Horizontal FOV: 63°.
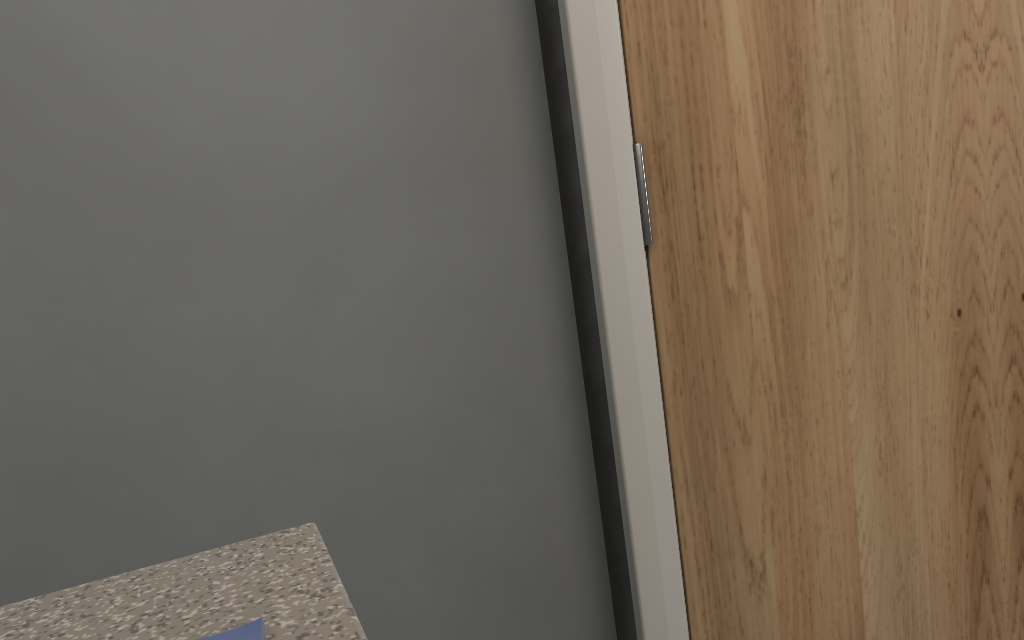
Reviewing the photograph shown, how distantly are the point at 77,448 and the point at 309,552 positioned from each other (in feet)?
1.06

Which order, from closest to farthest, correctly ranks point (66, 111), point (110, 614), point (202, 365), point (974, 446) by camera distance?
point (110, 614) < point (66, 111) < point (202, 365) < point (974, 446)

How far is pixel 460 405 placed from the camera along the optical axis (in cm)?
75.9

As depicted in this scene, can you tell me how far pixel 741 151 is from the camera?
2.587 ft

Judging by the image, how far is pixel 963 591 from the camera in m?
0.96

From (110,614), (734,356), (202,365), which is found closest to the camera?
(110,614)

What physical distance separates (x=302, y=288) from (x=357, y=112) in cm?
15.4

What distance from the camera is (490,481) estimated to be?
2.554 ft

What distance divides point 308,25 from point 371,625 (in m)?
0.52

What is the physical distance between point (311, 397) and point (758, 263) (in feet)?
1.43

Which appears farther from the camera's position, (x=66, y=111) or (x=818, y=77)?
(x=818, y=77)

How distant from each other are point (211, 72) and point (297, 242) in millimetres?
146

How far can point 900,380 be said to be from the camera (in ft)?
2.93

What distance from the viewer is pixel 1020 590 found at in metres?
1.00

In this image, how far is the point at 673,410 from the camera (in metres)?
0.79

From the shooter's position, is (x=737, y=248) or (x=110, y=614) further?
(x=737, y=248)

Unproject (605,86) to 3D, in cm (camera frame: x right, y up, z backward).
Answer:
(8.0, 19.9, -71.3)

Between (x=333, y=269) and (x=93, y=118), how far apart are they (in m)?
0.21

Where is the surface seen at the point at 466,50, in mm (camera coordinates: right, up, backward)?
(-39, 234, -726)

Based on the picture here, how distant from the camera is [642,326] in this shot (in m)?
0.75

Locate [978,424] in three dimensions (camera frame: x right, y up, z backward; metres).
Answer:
(0.525, -0.118, -0.942)

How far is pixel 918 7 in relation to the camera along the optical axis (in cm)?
84.7

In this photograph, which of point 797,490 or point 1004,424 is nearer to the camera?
point 797,490
